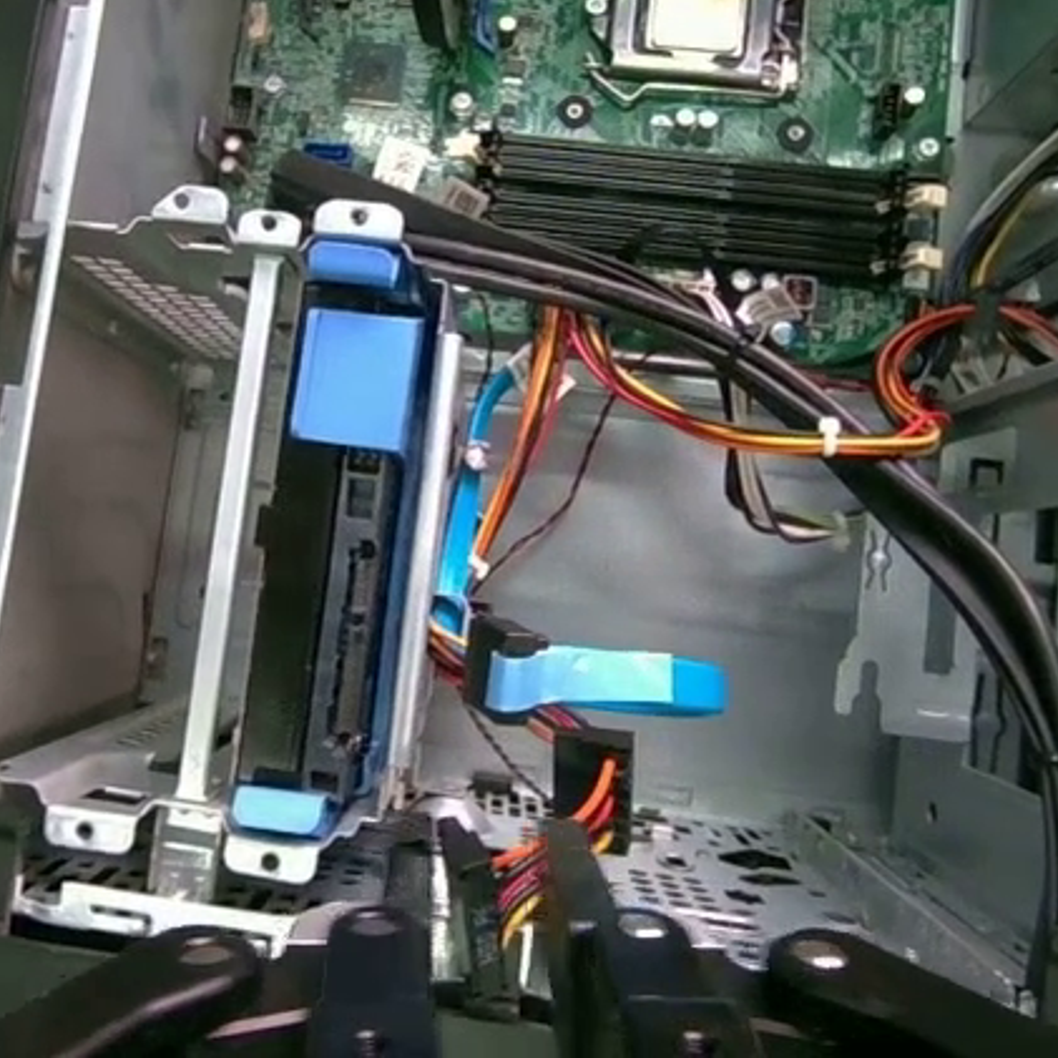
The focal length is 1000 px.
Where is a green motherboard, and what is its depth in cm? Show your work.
Pixel: (340, 76)
Edges: (245, 27), (953, 27)
Span in pixels = 953 - 245 = 708 px
True span ≈ 24.6 cm
Distance from the camera = focal length · true span / span in pixels = 1000 · 24.6 / 708 = 34.7 cm
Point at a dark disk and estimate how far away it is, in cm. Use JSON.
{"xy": [574, 109], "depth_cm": 34.2}
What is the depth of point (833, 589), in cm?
33.7
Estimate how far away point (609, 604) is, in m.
0.34
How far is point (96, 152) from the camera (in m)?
0.25
